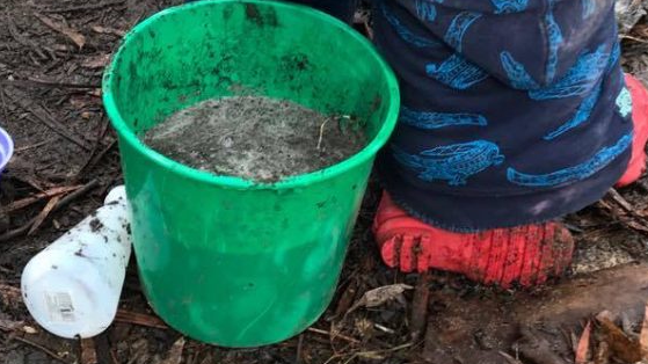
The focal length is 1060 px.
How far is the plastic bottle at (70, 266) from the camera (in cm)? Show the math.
Edge pixels: (22, 301), (128, 209)
Physical span ≈ 27.2 cm
Apparent span = √((128 − 22)² + (301 − 209)²) = 140 px
Distance from the camera = focal length × physical span / apparent span = 1060 × 27.2 / 140 = 205.9 cm
